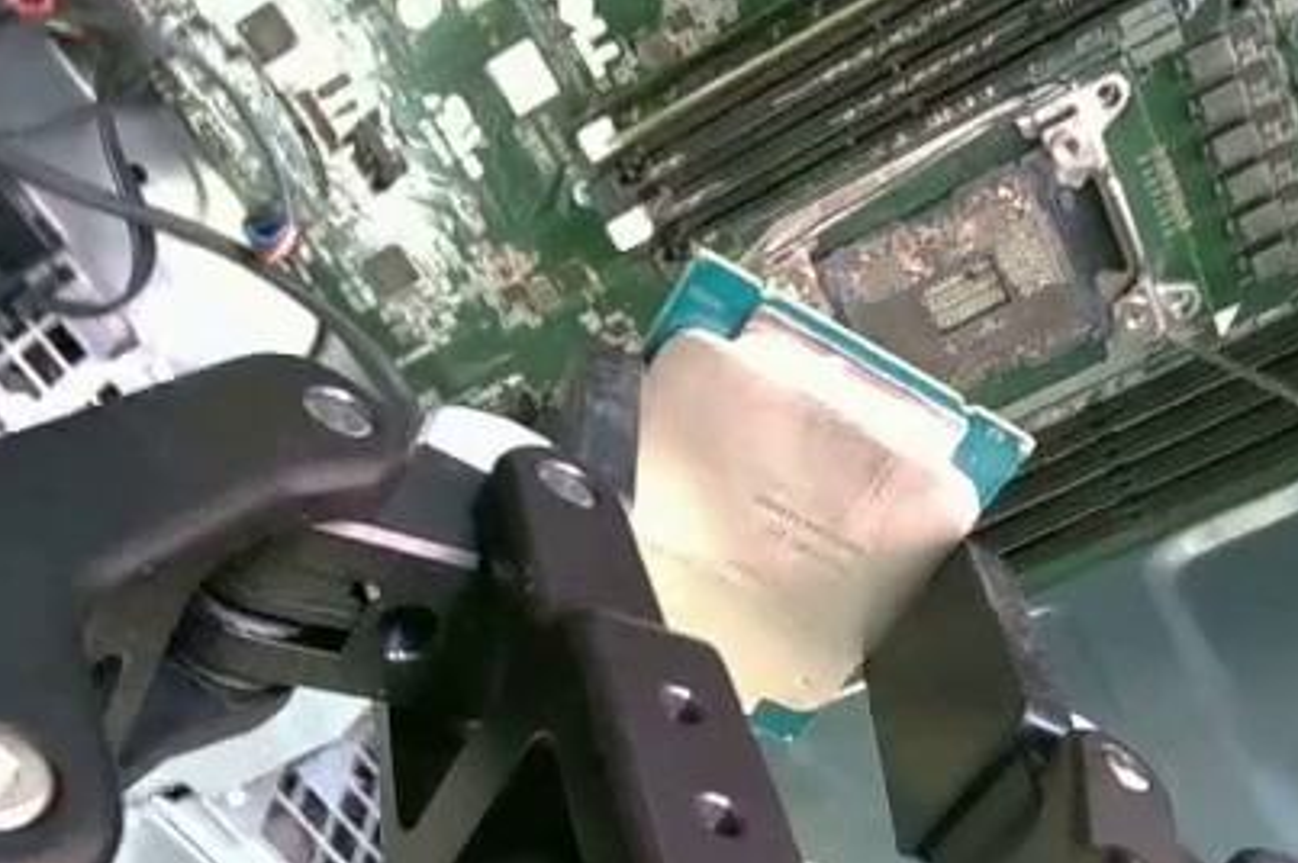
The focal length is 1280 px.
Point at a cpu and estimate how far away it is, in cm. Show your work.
Position in the image: (803, 500)
Edges: (636, 418), (915, 585)
Span in pixels = sqrt((915 - 636)^2 + (585 - 418)^2) = 325 px
True span ≈ 3.8 cm
Depth = focal length * true span / span in pixels = 1280 * 3.8 / 325 = 15.0 cm
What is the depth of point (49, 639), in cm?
7.3
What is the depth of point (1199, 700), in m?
0.303
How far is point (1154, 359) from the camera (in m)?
0.324
